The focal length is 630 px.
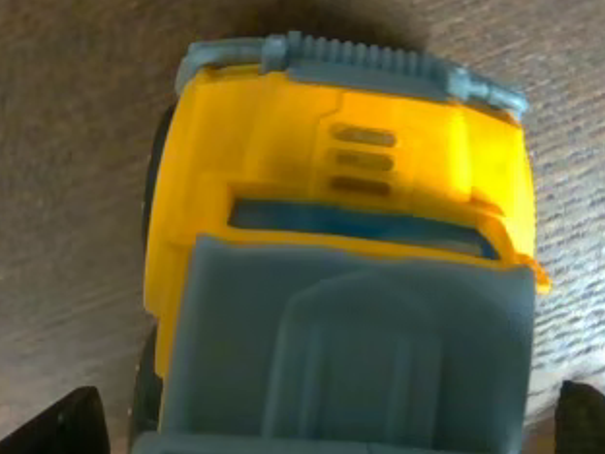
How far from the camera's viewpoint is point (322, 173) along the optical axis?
84 millimetres

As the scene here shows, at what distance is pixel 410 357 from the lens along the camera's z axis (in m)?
0.07

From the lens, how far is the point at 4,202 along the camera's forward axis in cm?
13.0

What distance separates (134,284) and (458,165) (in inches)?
3.11

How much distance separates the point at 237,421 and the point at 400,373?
1.9cm

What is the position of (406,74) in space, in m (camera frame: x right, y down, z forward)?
(0.015, -0.022, 0.089)

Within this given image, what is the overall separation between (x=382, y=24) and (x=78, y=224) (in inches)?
2.92

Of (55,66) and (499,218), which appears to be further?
(55,66)

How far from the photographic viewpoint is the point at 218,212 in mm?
82

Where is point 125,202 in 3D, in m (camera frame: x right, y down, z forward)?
(-0.037, -0.005, 0.130)

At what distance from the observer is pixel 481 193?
0.282ft

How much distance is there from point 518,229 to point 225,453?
1.94 inches

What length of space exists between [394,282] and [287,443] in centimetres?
2.1

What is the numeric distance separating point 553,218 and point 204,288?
9.1 cm

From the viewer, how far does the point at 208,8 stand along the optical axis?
0.393 ft

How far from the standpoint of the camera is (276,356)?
0.231 feet

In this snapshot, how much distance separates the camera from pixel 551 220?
13.3cm

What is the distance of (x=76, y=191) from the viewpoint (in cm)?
13.0

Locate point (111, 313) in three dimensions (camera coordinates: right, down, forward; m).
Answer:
(-0.041, 0.018, 0.137)

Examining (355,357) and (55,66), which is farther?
(55,66)

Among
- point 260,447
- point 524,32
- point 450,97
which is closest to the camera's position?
point 260,447

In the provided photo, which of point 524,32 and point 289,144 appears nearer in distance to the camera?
point 289,144

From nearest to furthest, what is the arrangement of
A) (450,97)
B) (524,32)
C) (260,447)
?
(260,447), (450,97), (524,32)
